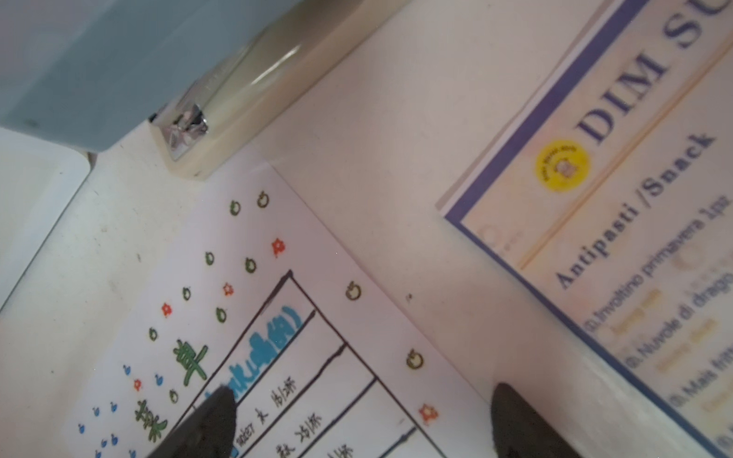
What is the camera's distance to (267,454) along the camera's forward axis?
131 mm

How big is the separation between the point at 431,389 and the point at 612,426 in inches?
1.95

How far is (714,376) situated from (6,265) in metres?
0.318

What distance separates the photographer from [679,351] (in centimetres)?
8.1

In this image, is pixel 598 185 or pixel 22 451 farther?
pixel 22 451

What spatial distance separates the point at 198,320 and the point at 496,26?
157mm

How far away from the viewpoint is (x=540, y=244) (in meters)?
0.091

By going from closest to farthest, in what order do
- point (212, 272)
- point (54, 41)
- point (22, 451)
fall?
point (54, 41)
point (212, 272)
point (22, 451)

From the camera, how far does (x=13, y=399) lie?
0.686ft

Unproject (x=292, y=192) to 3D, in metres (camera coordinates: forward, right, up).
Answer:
(0.120, -0.029, 0.013)

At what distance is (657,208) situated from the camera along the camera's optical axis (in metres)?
0.081

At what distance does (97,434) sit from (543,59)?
26.7 centimetres

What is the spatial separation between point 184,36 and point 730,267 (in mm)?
148

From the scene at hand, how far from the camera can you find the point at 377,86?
0.106 m

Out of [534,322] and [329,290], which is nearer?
[534,322]

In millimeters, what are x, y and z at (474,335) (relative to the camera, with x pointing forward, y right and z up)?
(99, 34, -31)

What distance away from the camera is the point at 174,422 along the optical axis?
0.151 metres

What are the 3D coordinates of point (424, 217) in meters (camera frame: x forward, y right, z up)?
(0.102, 0.019, 0.004)

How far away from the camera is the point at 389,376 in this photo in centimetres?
11.0

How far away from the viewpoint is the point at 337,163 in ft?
0.369

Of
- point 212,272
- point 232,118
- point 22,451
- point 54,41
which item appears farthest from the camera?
point 22,451

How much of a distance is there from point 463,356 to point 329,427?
59 millimetres

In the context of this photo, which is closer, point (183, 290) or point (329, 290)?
point (329, 290)
